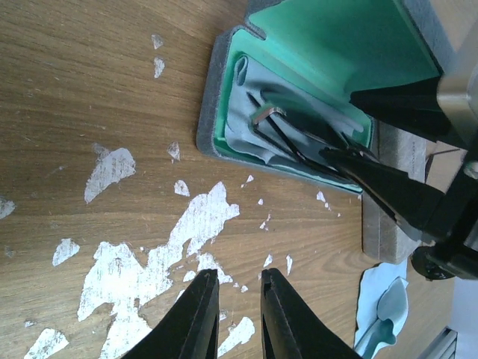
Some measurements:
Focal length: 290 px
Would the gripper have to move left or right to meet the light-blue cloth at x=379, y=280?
right

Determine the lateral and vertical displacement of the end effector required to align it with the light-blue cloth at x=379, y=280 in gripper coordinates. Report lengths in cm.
It's 15.6 cm right and 16.5 cm down.

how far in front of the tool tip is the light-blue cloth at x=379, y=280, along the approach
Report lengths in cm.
17.4 cm from the fingertips.

